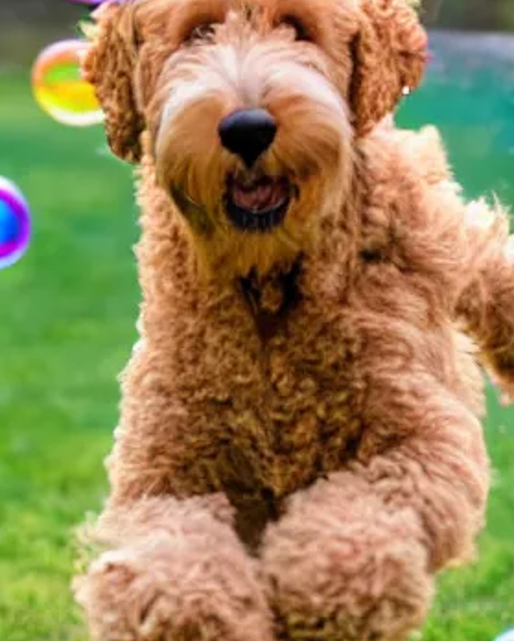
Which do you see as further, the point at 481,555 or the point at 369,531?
the point at 481,555

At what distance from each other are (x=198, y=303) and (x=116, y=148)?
38 cm

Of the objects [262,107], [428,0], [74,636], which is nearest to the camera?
[262,107]

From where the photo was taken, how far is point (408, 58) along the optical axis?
13.8 feet

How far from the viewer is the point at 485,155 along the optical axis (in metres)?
6.23

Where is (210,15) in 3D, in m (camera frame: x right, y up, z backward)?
(-0.09, 0.59, -3.98)

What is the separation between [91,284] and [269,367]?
9.76 metres

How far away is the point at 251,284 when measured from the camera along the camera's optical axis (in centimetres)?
415

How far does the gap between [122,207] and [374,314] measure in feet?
47.5

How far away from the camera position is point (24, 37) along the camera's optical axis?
165 feet

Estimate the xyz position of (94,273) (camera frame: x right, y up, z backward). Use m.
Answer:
(-1.13, 0.33, -14.31)

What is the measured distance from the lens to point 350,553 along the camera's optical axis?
3717 mm

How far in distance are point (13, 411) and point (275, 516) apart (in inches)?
225

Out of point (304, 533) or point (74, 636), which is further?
point (74, 636)

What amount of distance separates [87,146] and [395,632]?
71.6 feet

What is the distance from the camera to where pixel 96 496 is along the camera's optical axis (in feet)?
26.7

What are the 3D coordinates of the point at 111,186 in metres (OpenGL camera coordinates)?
(-1.45, 1.33, -20.41)

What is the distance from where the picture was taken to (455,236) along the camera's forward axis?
4451 mm

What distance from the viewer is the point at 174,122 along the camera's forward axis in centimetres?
376

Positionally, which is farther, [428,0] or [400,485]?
[428,0]

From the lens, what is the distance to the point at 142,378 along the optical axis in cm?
428

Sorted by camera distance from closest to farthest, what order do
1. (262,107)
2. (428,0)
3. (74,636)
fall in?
(262,107)
(428,0)
(74,636)

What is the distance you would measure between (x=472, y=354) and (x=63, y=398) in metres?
5.65
